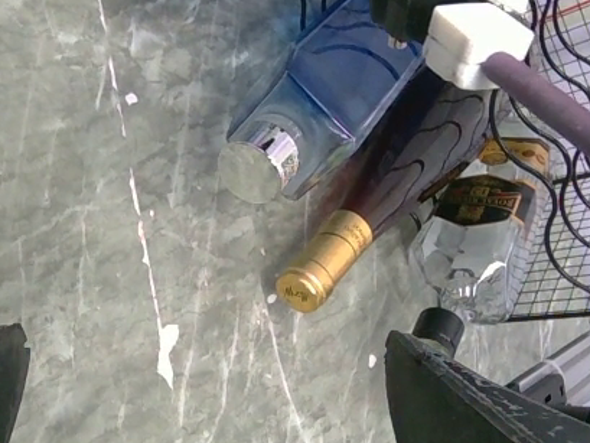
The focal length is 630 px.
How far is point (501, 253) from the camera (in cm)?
40.9
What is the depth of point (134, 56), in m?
0.331
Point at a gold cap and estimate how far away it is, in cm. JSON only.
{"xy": [313, 273], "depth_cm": 34.1}
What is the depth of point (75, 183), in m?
0.300
